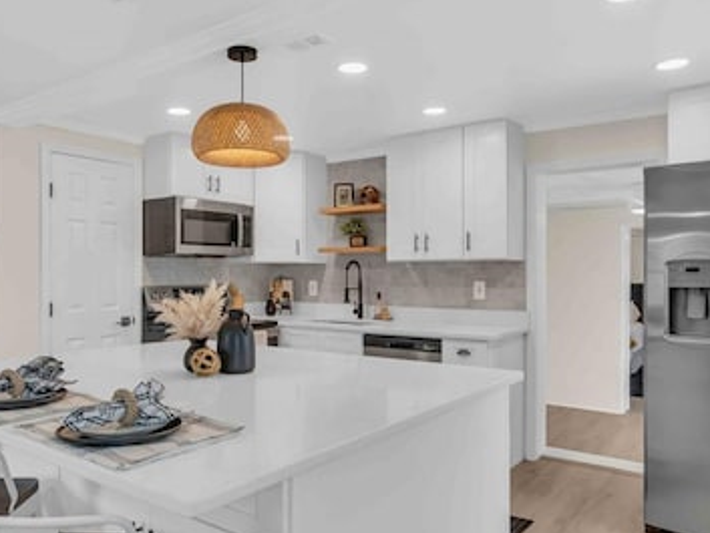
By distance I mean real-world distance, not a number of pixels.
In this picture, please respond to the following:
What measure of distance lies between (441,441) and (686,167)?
200cm

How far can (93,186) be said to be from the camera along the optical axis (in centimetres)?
433

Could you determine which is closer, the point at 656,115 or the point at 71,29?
the point at 71,29

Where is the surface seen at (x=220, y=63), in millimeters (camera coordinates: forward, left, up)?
(2932, 643, 965)

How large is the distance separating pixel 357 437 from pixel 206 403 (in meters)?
0.56

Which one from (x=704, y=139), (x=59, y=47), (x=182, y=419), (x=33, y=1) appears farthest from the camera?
(x=704, y=139)

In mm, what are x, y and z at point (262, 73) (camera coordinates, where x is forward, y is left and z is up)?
(3143, 473, 980)

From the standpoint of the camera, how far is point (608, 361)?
571 cm

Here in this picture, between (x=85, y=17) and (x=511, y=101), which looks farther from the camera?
(x=511, y=101)

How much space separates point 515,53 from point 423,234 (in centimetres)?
177

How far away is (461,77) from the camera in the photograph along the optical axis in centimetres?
324

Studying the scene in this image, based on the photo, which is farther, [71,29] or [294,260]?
[294,260]

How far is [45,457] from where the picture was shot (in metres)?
1.32

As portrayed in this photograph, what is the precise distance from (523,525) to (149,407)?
2.43 meters

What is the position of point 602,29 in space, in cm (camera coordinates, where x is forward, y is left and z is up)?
(259, -101, 97)

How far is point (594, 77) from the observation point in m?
3.24

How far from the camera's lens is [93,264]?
14.2ft

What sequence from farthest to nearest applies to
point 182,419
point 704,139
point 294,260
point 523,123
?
point 294,260, point 523,123, point 704,139, point 182,419

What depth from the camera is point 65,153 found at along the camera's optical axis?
4.15 meters

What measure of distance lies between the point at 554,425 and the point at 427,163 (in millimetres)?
2439

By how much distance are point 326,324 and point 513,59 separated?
2.40 m

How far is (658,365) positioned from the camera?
311 centimetres

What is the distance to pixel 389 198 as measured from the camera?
4653mm
